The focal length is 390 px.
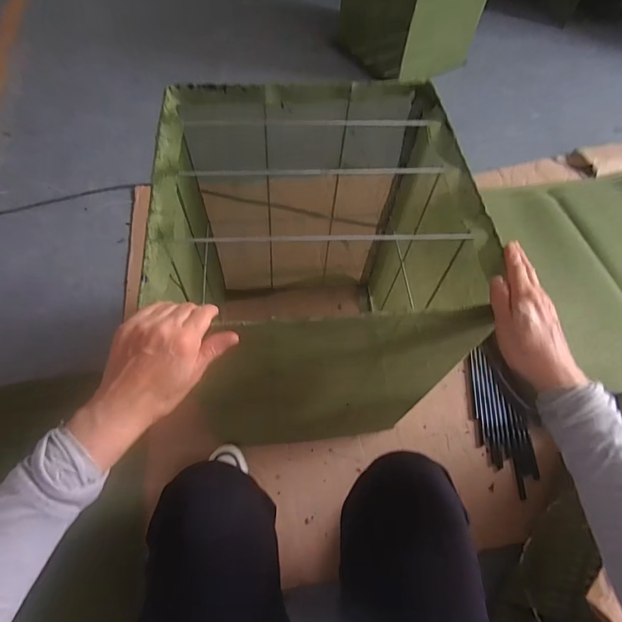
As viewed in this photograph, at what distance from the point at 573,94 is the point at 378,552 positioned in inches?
78.63

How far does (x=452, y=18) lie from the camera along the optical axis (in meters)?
1.34

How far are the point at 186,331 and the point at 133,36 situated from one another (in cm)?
253.4

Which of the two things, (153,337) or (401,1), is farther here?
(401,1)

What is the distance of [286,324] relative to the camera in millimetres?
391

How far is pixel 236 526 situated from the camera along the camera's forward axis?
0.40 metres

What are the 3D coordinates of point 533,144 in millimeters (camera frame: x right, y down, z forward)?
(887, -661, 1538)

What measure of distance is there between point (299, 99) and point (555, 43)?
5.937 ft

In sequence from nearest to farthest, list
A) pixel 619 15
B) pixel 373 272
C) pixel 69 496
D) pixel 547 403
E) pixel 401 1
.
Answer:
1. pixel 69 496
2. pixel 547 403
3. pixel 373 272
4. pixel 401 1
5. pixel 619 15

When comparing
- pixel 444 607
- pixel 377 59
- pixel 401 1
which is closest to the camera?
pixel 444 607

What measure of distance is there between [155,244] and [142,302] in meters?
0.07

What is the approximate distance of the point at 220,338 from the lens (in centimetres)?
36.0

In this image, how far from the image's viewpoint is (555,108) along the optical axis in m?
1.62

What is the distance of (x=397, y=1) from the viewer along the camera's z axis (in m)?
1.41

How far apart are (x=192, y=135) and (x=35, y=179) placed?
929mm

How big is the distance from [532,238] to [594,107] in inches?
39.60

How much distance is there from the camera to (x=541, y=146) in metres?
1.54

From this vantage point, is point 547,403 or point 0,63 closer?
point 547,403

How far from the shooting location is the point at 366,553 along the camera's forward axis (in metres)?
0.43

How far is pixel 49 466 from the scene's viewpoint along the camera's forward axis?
293mm

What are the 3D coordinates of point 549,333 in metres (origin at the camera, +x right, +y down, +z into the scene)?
(0.229, 0.021, 0.370)

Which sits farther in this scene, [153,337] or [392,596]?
[392,596]

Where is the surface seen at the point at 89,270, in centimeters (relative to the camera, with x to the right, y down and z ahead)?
(-63.2, -11.6, 110.4)
